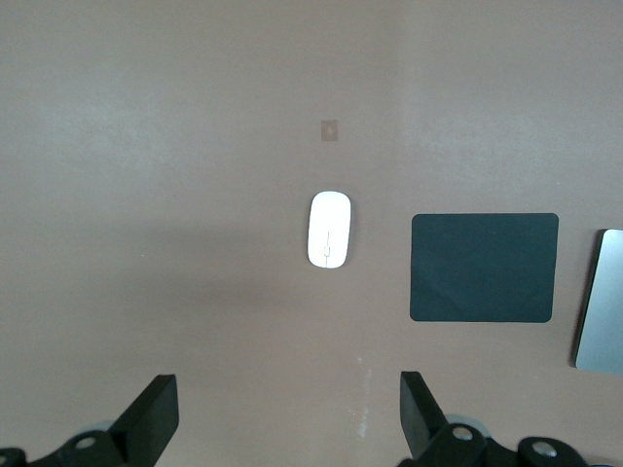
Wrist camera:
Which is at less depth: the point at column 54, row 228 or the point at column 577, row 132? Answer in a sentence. Of the point at column 577, row 132 and the point at column 54, row 228, the one nearer the lens is the point at column 577, row 132.
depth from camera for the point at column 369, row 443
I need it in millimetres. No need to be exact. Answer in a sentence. The depth of the point at column 369, row 443 is 604 mm.
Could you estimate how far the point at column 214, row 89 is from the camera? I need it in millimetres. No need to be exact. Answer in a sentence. The point at column 214, row 89 has a depth from the camera of 547 mm.
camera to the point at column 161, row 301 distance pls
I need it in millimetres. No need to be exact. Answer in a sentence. The camera sees the point at column 161, row 301 at a depth of 598 mm.
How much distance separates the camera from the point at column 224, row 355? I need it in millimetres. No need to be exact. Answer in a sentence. In camera coordinates, the point at column 224, row 355 has a depth of 602 mm.
